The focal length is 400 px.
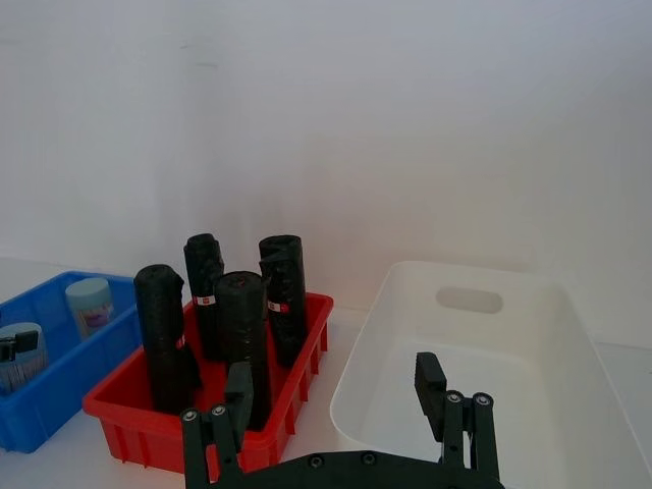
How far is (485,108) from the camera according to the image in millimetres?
463

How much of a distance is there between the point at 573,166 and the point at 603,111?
63mm

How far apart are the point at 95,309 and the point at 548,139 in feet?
1.926

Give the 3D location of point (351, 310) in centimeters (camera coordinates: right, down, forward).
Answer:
(4.2, 10.0, 61.4)

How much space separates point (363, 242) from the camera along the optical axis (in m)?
0.575

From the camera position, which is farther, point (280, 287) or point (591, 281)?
point (591, 281)

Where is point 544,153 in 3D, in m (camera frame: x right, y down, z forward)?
(0.255, -0.106, 0.461)

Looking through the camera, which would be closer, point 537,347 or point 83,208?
point 537,347

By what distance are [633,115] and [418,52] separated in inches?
9.39

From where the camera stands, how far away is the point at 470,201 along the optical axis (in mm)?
507

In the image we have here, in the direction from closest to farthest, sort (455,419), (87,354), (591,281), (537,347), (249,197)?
(455,419)
(87,354)
(537,347)
(591,281)
(249,197)

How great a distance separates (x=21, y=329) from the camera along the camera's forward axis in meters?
0.416

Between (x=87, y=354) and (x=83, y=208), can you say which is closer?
(x=87, y=354)

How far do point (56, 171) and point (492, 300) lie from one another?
0.717 m

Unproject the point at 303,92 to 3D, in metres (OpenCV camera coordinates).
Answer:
(-0.028, -0.199, 0.520)

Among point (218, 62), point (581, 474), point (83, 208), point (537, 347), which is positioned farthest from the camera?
point (83, 208)

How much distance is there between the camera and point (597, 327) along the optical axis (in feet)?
1.706

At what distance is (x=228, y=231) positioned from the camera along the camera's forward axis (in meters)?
0.631

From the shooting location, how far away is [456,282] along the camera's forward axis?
49.6cm

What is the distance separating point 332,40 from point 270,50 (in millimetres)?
83

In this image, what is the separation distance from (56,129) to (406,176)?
568 millimetres

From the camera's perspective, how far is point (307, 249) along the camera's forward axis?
1.981 feet

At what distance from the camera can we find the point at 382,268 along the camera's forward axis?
58.0 cm
